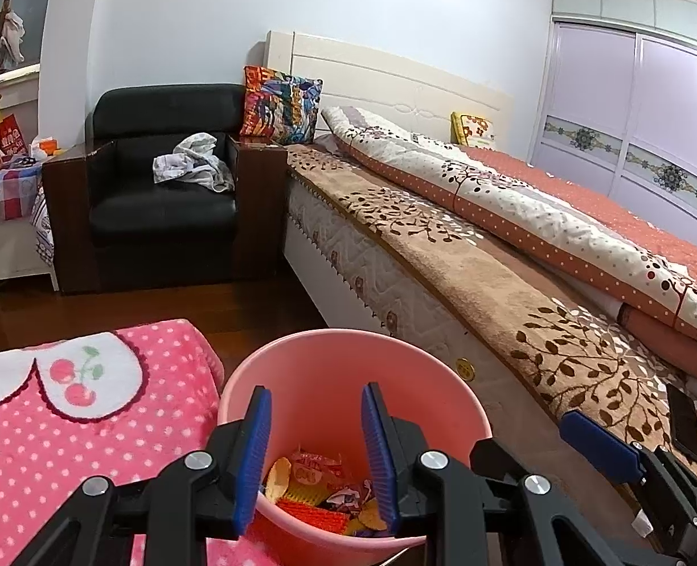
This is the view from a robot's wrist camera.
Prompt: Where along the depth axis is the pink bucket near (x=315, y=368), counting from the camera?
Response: 13.7 inches.

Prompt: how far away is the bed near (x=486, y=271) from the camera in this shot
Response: 24.3 inches.

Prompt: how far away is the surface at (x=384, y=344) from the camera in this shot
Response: 14.0 inches.

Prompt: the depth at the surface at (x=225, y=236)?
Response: 48.3 inches.

